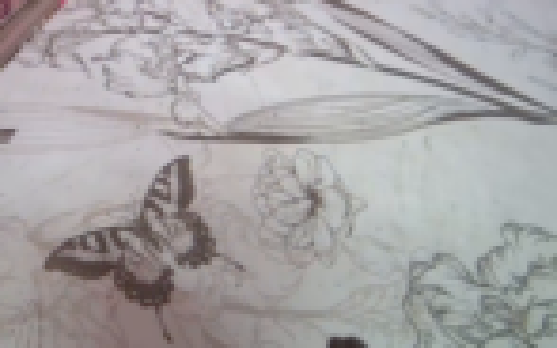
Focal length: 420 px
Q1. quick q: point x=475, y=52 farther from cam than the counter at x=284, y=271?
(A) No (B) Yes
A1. B

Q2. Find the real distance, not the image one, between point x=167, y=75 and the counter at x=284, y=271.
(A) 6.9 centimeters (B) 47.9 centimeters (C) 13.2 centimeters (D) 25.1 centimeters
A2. C

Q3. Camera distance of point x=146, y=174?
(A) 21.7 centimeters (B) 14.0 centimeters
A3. A

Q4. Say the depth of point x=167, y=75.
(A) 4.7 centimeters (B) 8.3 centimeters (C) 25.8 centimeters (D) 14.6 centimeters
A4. C

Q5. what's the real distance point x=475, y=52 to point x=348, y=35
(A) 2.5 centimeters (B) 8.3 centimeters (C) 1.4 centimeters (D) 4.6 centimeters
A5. B

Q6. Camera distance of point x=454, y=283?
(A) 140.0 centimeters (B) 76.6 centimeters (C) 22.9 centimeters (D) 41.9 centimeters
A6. C

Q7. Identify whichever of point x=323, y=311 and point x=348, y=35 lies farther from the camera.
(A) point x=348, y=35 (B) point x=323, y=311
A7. A

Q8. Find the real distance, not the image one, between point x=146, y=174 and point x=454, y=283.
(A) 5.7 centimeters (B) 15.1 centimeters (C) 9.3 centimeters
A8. B

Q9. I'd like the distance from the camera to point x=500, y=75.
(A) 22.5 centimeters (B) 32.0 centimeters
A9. B

